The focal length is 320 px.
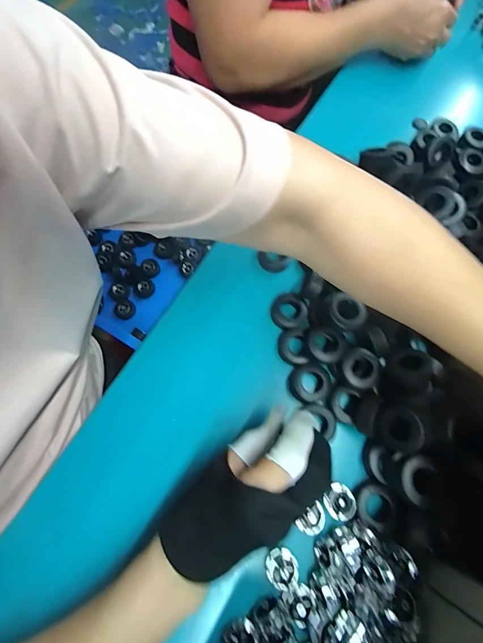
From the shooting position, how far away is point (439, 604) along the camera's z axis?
0.789 feet

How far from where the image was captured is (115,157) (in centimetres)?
15.7

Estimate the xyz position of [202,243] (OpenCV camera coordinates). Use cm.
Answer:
(-8.3, -16.5, 66.6)

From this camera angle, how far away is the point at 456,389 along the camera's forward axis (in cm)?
27.5

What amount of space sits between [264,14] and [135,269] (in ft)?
1.45

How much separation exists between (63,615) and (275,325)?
0.28 metres

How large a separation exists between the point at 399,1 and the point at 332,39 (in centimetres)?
9.6

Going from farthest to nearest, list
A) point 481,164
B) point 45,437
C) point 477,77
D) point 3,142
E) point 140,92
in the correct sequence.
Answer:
point 477,77
point 481,164
point 45,437
point 140,92
point 3,142

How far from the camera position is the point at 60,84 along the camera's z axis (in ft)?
0.46

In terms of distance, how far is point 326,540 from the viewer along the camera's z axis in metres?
0.26

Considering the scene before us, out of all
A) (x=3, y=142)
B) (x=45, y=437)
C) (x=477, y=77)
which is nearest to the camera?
(x=3, y=142)

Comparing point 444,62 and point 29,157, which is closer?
point 29,157

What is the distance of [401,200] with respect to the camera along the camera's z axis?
0.20 metres

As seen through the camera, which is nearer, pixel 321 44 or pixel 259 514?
pixel 259 514

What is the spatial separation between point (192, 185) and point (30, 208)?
3.33 inches

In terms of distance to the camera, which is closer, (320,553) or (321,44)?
(320,553)

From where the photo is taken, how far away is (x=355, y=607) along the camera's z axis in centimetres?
23.1

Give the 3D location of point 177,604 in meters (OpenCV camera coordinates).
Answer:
(-0.043, 0.190, 0.213)

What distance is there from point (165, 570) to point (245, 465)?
0.09 meters

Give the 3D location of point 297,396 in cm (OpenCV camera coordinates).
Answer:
(5.3, 7.2, 30.2)

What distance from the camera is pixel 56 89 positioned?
0.454 feet

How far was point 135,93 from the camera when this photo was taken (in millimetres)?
156

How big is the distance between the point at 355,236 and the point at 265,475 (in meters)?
0.16
